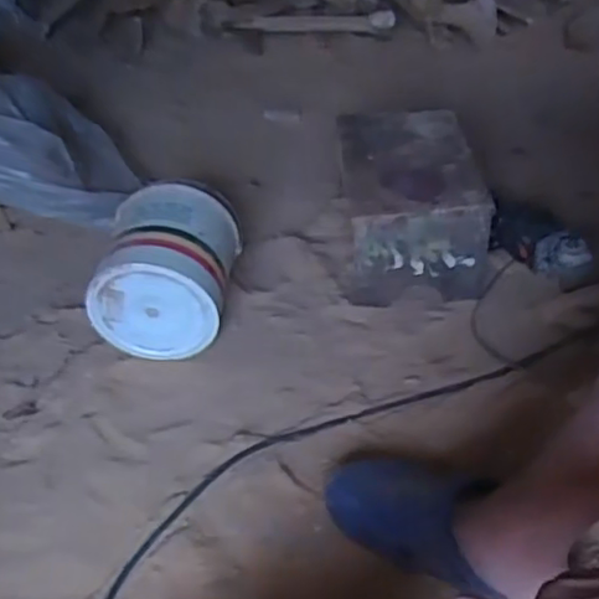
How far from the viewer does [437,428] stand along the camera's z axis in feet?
2.973

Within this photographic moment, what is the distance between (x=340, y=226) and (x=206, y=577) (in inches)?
26.00

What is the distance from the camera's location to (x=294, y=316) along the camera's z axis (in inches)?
43.09

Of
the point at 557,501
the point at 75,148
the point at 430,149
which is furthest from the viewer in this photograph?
the point at 75,148

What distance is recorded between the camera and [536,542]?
0.645 metres

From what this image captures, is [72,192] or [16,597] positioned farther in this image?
[72,192]

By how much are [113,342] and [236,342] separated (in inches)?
6.72

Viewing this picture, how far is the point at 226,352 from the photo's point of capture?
102.4 centimetres

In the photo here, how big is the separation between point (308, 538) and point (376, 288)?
41.3 cm

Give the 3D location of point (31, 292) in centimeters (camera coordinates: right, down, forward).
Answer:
(-41.7, -1.2, 113.6)

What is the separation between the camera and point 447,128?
3.807 ft

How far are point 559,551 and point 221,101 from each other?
120.6 cm

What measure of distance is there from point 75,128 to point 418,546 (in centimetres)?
96.4

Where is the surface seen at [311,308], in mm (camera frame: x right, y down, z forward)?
(19, 13, 1106)

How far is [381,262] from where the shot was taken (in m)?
1.042

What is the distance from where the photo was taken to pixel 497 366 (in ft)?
3.221

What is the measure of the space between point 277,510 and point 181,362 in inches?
11.18

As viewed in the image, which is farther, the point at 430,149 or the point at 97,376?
the point at 430,149

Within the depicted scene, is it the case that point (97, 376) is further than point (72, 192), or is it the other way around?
point (72, 192)

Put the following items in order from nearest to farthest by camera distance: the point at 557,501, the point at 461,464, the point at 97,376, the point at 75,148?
1. the point at 557,501
2. the point at 461,464
3. the point at 97,376
4. the point at 75,148

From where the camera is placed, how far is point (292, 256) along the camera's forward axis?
120.4 centimetres

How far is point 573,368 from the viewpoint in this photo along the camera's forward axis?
3.108 ft

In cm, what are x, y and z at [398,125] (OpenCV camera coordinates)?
(16.0, -27.9, 117.3)
